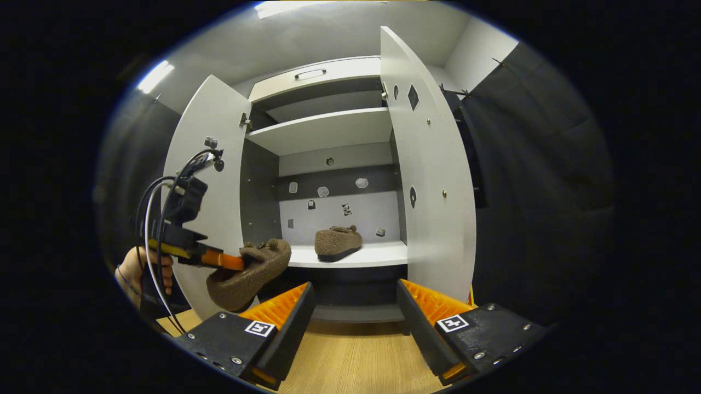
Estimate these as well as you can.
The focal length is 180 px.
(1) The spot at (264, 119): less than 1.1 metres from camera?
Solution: Yes.
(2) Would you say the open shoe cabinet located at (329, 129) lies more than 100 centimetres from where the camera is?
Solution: No.
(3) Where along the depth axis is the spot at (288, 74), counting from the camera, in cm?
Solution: 49.0 centimetres or so.
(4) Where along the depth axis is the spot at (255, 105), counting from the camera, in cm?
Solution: The spot at (255, 105) sits about 52.1 centimetres away.
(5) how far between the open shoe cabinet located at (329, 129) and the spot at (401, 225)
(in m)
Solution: Close to 0.471 metres.
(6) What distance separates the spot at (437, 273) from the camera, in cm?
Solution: Roughly 19.7 centimetres.
